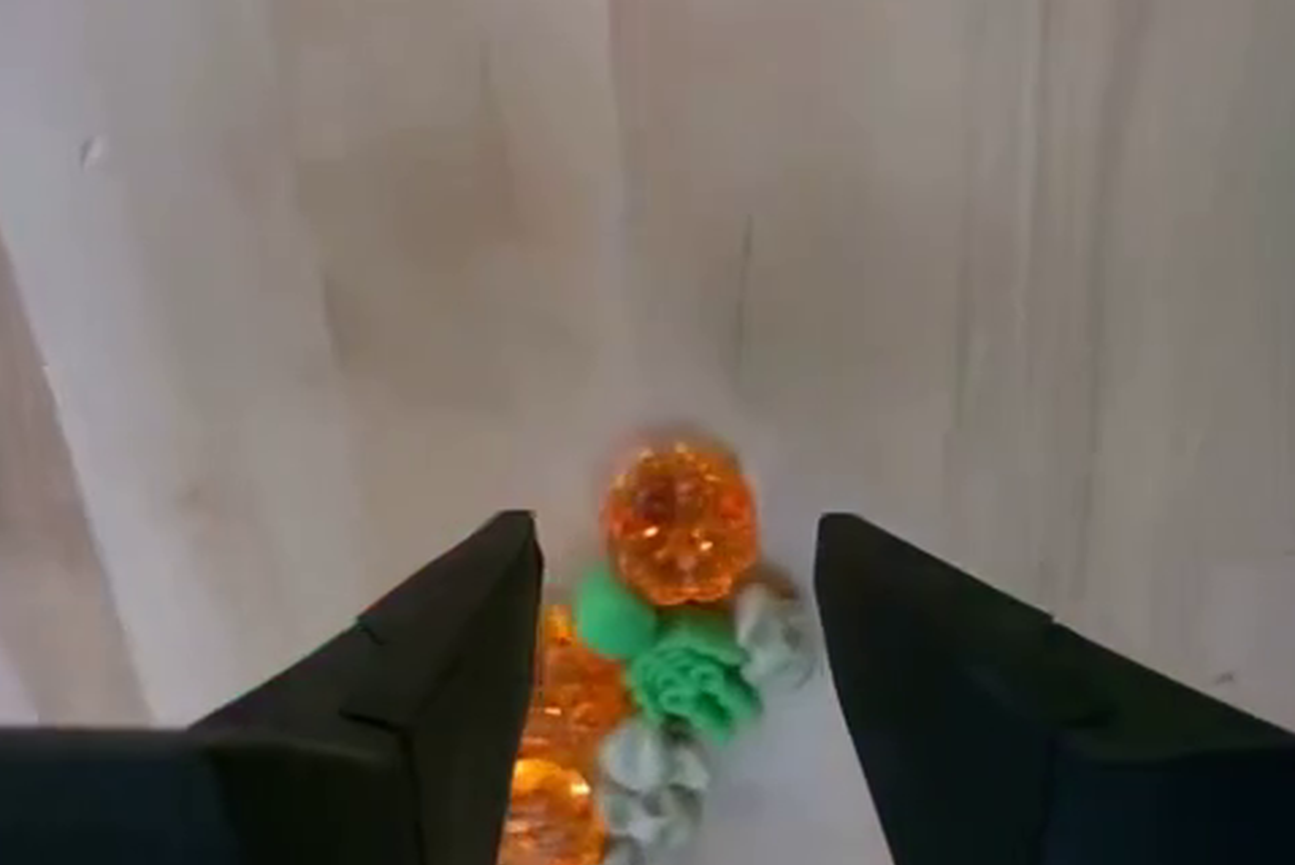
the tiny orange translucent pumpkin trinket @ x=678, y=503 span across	2.3 cm
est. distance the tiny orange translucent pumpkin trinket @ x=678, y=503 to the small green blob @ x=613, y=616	2.1 cm
